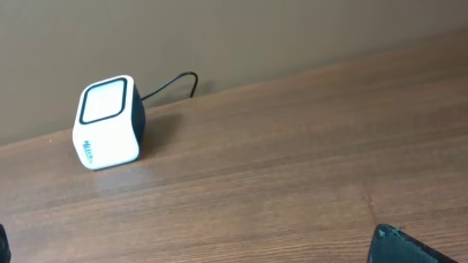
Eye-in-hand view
Right now, the white barcode scanner seen at 112,117 is 431 mm from the gripper tips.
